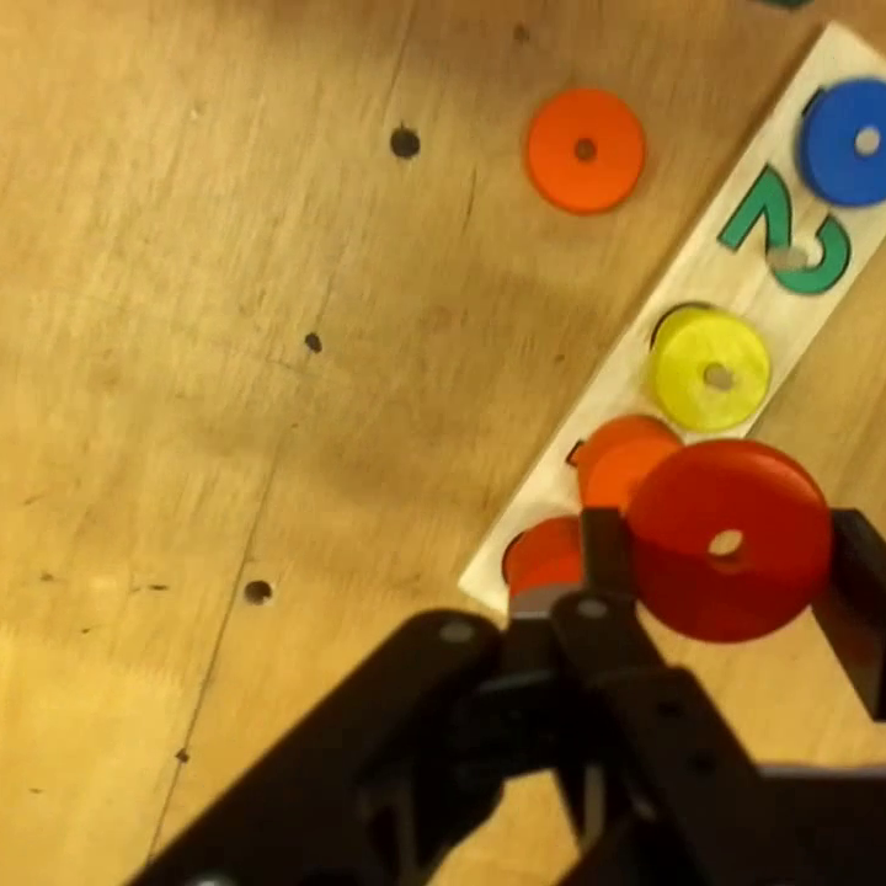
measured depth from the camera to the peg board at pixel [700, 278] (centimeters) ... 29.1
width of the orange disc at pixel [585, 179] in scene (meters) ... 0.037
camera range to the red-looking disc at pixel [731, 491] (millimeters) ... 156
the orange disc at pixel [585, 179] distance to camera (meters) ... 0.282
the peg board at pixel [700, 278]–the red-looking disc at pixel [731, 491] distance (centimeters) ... 14.9
